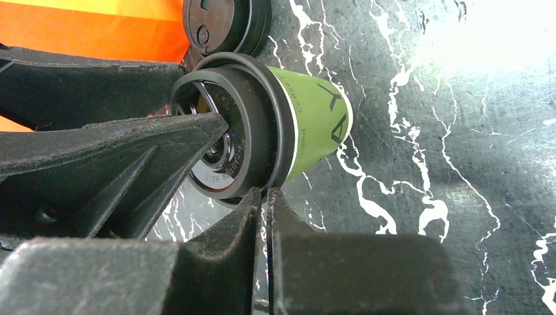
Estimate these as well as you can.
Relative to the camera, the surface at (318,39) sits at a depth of 0.23 meters.
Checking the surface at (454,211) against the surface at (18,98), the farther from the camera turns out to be the surface at (454,211).
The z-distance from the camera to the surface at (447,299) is 0.03 meters.
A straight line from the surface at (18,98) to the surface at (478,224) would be 0.27 meters long.
